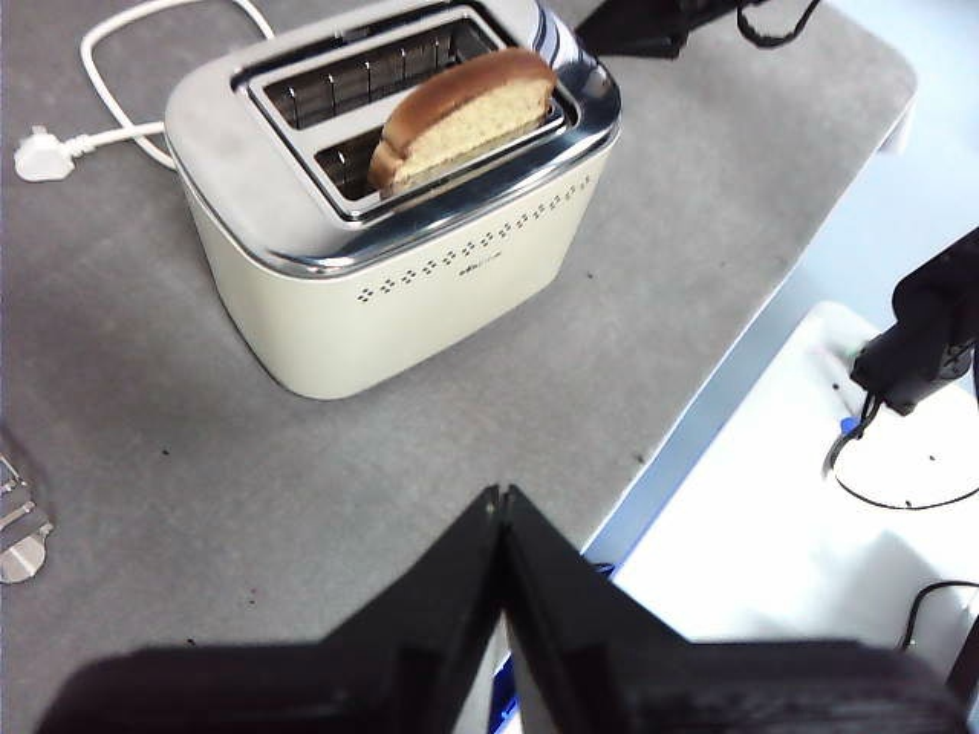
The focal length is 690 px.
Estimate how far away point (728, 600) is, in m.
0.49
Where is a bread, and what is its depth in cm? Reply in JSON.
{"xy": [491, 98], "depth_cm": 35.1}
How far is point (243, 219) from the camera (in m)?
0.34
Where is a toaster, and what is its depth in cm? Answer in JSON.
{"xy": [344, 279], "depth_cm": 34.8}
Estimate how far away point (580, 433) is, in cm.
52.4
